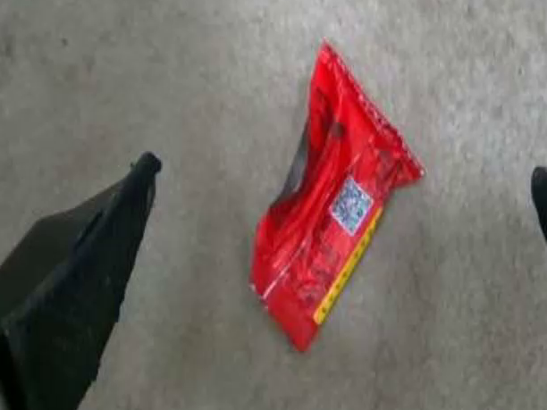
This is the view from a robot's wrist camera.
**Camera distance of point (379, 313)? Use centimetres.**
I'd estimate 16.5 cm.

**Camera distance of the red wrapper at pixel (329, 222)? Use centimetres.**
I'd estimate 15.9 cm.

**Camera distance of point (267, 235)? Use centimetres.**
I'd estimate 16.2 cm.

